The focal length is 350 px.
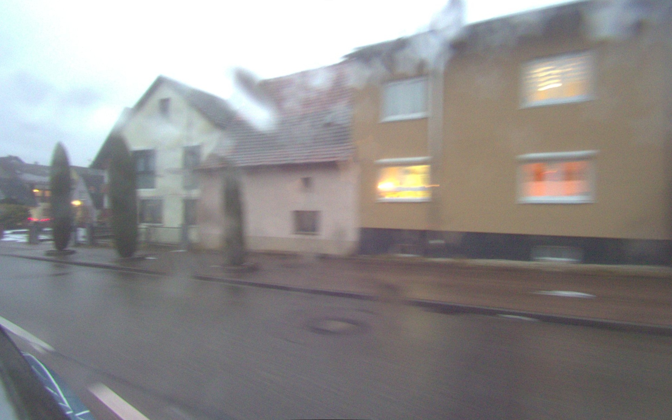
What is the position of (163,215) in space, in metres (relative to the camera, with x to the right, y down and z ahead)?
(-11.03, 0.41, 22.99)

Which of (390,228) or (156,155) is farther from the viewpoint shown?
(156,155)

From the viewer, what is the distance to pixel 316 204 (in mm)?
12251

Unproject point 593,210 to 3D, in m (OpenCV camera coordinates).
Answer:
(6.50, 0.05, 8.63)

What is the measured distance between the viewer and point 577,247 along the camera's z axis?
8.80 metres

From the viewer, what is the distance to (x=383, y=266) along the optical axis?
31.0 ft

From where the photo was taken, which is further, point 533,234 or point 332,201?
point 332,201

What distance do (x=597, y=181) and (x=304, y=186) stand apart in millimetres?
8599

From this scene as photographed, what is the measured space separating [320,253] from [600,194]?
26.2ft

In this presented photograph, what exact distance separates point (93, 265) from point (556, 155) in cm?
1399

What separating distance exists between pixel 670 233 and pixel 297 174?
1027cm

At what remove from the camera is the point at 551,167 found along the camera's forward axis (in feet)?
29.9

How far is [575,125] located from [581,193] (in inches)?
65.3

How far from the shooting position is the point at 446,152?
33.6ft

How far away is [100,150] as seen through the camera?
38973mm

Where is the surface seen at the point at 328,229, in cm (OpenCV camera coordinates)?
(-7, 69, 1204)

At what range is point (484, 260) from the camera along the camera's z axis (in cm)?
944

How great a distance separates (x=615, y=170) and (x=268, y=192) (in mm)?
10420

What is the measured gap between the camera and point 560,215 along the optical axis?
29.4 feet

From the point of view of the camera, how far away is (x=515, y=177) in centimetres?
943

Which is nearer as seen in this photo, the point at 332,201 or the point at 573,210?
the point at 573,210

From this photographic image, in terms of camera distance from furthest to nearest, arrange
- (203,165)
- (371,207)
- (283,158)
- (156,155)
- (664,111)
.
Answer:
(156,155)
(203,165)
(283,158)
(371,207)
(664,111)

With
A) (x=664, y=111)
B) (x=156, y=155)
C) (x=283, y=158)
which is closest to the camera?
(x=664, y=111)
